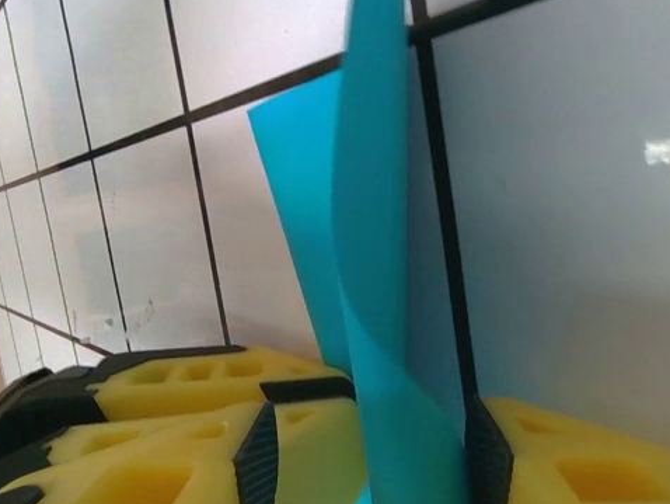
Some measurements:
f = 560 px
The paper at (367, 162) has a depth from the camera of 3.7 inches.
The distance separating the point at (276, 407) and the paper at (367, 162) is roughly 2.3 inches.
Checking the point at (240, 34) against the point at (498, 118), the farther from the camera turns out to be the point at (240, 34).
